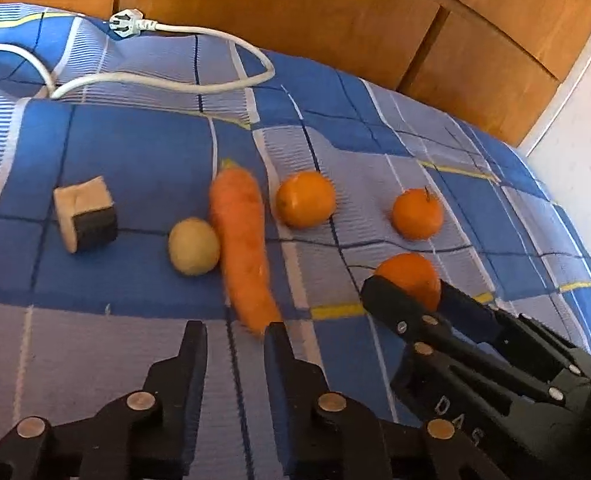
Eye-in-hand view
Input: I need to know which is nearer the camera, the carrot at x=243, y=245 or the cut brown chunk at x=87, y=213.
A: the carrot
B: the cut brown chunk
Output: B
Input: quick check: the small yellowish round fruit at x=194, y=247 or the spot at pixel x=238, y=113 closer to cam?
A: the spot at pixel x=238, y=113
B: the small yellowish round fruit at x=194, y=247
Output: B
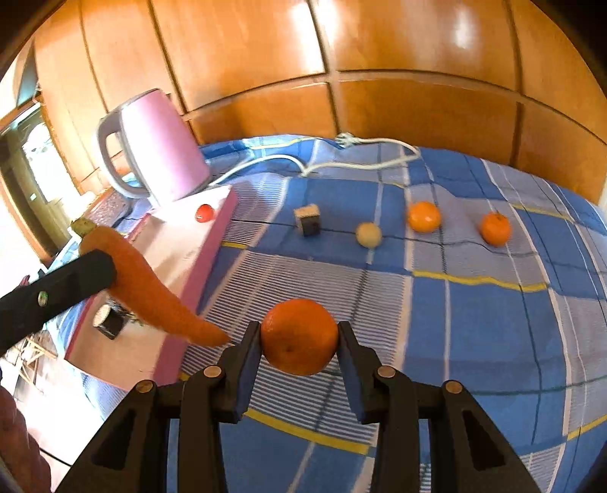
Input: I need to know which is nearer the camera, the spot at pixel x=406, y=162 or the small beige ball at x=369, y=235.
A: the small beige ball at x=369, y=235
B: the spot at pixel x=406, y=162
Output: A
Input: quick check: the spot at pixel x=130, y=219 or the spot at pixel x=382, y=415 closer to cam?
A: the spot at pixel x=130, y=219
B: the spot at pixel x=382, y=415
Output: B
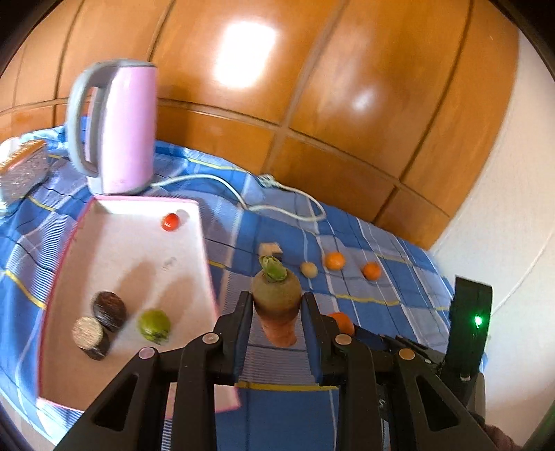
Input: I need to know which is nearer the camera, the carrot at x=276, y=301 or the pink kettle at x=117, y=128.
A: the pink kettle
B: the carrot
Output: B
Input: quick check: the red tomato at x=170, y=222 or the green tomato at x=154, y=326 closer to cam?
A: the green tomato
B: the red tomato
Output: A
